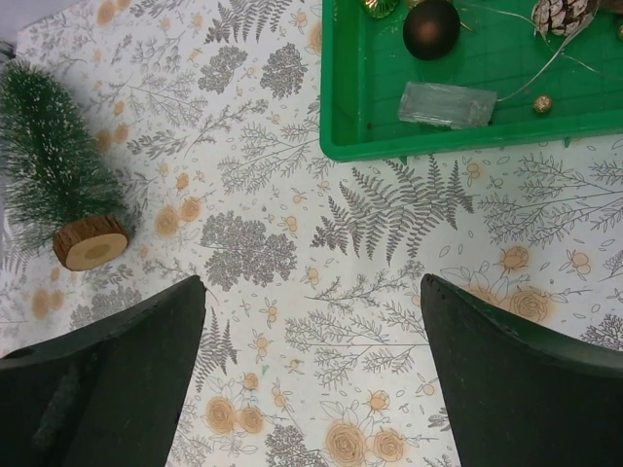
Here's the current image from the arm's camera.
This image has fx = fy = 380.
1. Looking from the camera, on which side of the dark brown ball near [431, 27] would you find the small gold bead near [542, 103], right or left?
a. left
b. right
b.
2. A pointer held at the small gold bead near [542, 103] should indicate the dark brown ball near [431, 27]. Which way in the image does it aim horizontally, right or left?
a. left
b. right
a.
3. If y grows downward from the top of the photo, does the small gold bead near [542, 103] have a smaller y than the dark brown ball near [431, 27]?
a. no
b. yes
a.
